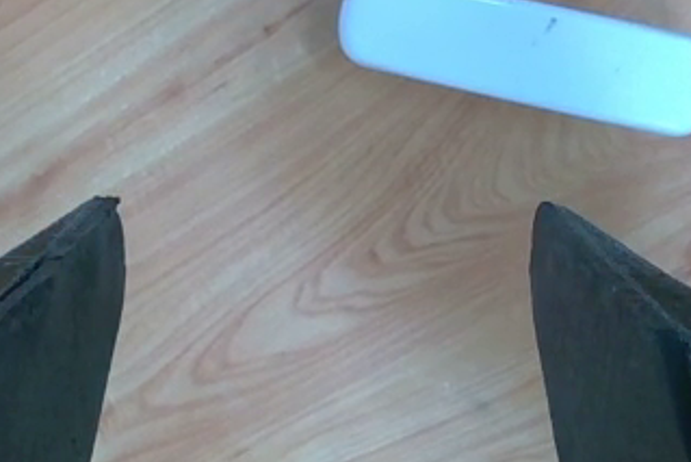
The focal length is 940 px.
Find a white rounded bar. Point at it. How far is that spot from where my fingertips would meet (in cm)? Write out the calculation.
Where the fingertips would meet: pixel (324, 221), depth ≈ 14.9 cm
White rounded bar: pixel (549, 57), depth ≈ 25.4 cm
Forward = object depth - fingertip depth = 25.4 - 14.9 = 10.5 cm
Right of the fingertips ≈ 6.0 cm
Down from the fingertips ≈ -3.2 cm
Straight-line distance = √(forward² + right² + down²) = √(10.5² + 6.0² + (-3.2)²) = 12.5 cm
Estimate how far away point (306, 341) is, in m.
0.314
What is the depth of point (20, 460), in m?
0.098
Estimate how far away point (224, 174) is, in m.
0.311
